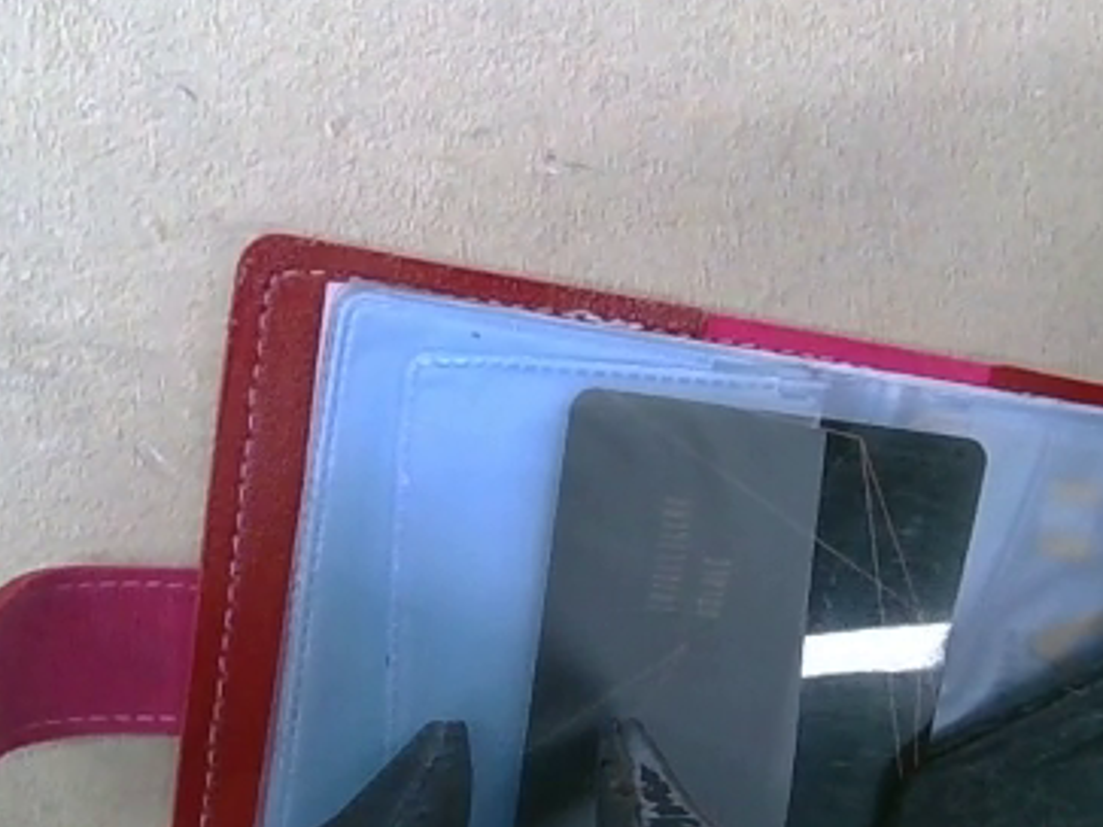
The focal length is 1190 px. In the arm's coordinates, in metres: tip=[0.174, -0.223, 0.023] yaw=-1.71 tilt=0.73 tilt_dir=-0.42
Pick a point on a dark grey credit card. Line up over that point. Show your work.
Dark grey credit card: at (697, 560)
Going straight down, the gripper lands at: (525, 740)
Error right in the picture ≈ 0.022 m
Error up in the picture ≈ 0.022 m
Picture right, in the arm's axes = (cos(yaw), sin(yaw)) = (cos(-1.71), sin(-1.71)) = (-0.139, -0.990)
Picture up, in the arm's axes = (-sin(yaw), cos(yaw)) = (0.990, -0.139)
Move = error right · picture right + error up · picture up = 0.022 · (-0.139, -0.990) + 0.022 · (0.990, -0.139) = (0.019, -0.025) m
Target = tip + move = (0.174, -0.223) + (0.019, -0.025) = (0.193, -0.248) m
Length of the move = √(0.019² + (-0.025)²) = 0.031 m
Lined up before the move (within 0.02 m)? 0.031 ≥ 0.02, so no
